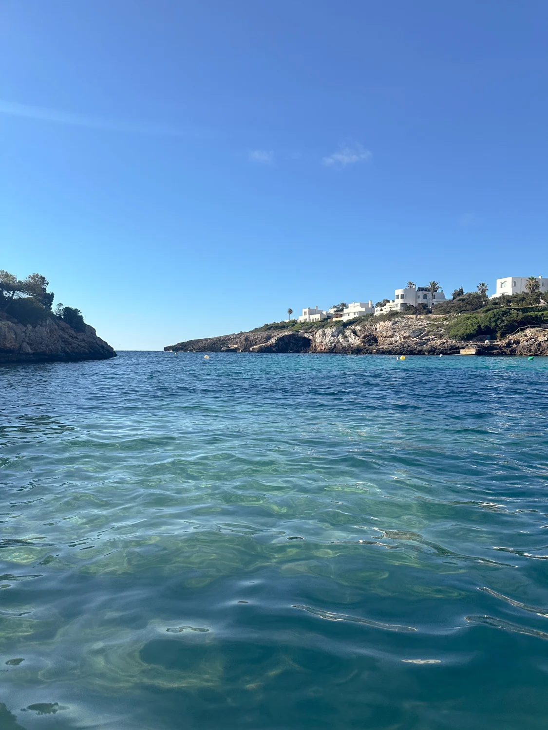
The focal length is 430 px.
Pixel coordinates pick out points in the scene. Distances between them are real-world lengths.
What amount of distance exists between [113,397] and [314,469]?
15.9 meters

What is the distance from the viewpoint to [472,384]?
28.6m

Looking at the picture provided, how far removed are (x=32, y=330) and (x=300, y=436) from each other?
68719 millimetres

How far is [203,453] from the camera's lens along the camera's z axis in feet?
33.0

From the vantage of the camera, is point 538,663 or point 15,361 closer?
point 538,663

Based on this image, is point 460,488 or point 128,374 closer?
point 460,488

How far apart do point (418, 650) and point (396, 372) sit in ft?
137

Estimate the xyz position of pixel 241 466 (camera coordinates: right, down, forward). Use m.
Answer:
(-0.68, 2.13, 9.02)

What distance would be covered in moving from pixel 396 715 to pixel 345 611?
1.12 metres

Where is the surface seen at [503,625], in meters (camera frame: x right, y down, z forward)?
(2.01, 2.28, 3.76)

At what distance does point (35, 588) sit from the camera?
14.4ft

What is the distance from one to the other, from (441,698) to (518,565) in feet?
7.87

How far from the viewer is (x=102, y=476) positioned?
27.5 ft

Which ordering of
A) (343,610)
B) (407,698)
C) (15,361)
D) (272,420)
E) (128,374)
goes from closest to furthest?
(407,698) < (343,610) < (272,420) < (128,374) < (15,361)

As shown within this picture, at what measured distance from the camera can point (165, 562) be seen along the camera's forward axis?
494cm

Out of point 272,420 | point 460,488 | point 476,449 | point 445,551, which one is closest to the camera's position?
point 445,551

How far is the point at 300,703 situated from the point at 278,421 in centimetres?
1174

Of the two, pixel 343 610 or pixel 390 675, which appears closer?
pixel 390 675

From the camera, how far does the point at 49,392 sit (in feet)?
80.4

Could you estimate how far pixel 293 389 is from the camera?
1039 inches

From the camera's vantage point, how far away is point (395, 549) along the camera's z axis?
5258 millimetres

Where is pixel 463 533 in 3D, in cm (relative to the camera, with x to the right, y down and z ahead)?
(254, 225, 574)

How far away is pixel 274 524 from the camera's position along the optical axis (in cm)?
607
